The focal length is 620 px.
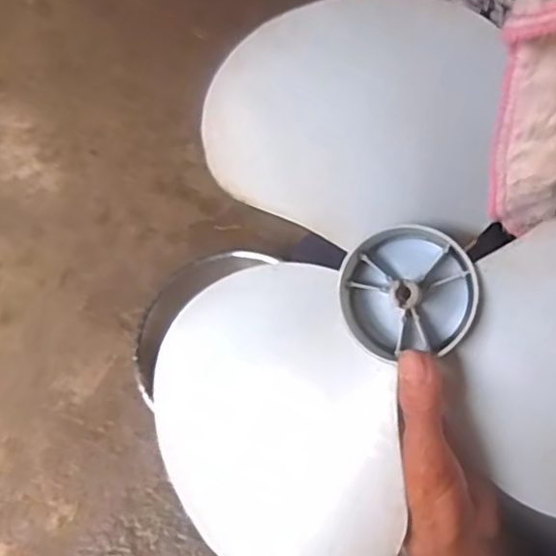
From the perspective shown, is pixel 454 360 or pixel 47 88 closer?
pixel 454 360

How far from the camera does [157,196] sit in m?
1.187

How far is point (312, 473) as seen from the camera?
0.363 m

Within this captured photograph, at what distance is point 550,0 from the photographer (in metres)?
0.202

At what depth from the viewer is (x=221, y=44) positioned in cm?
132.6

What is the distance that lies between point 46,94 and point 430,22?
115.6 centimetres

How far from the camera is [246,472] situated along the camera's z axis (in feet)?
1.252

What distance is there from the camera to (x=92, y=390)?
105.9cm

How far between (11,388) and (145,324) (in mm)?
286

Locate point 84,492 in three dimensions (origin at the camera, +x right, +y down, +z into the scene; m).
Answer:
(-0.290, 0.327, 0.992)

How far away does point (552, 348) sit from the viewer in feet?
1.105

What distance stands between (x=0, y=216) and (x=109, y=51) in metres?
0.444

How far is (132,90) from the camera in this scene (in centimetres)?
133.8

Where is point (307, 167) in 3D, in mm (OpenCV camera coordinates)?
(19, -67, 375)

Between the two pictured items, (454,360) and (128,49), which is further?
(128,49)

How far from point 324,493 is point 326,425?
0.038 meters

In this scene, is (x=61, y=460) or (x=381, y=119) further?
(x=61, y=460)

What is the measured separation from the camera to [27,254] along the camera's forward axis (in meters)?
1.182

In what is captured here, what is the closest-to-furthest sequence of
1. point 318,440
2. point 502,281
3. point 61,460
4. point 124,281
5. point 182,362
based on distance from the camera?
point 502,281 → point 318,440 → point 182,362 → point 61,460 → point 124,281

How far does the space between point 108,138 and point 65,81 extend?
20.3cm

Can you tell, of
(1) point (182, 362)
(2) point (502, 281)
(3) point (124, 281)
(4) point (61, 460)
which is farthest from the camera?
(3) point (124, 281)

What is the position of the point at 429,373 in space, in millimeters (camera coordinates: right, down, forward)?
(82, 51, 328)
